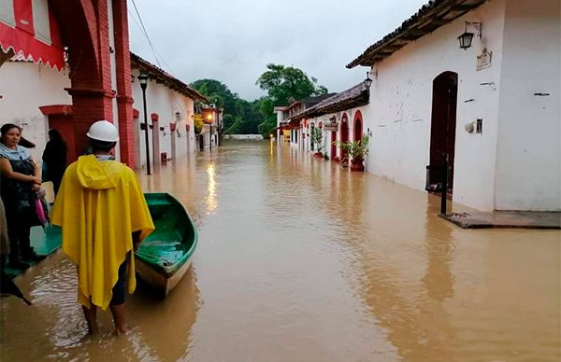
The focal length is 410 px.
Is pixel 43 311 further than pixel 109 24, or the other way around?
pixel 109 24

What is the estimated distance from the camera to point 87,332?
338 cm

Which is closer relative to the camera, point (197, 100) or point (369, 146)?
point (369, 146)

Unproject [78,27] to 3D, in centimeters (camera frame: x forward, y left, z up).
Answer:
(618, 303, 230)

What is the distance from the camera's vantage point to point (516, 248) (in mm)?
5715

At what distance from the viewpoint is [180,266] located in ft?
12.6

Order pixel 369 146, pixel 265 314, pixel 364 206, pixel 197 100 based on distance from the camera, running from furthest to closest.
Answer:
pixel 197 100, pixel 369 146, pixel 364 206, pixel 265 314

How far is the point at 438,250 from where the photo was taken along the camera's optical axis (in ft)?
18.6

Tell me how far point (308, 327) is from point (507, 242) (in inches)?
158

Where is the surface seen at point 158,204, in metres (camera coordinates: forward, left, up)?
(6.07, 1.79, -0.35)

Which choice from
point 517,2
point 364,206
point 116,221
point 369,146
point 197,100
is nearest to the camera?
point 116,221

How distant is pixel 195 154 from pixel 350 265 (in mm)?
25606

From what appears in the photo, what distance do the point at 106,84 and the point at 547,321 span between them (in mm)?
6780

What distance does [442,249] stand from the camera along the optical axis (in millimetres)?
5723

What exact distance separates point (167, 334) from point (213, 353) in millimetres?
522

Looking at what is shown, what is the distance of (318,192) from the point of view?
11000 mm

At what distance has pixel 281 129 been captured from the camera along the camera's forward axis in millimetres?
52156

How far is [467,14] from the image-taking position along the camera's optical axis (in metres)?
8.60

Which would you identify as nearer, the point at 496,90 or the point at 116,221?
the point at 116,221

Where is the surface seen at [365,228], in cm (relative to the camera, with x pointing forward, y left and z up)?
(703, -144, -80)

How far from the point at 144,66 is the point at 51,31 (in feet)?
30.8

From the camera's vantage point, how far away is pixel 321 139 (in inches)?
1039

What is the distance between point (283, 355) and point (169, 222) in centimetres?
336
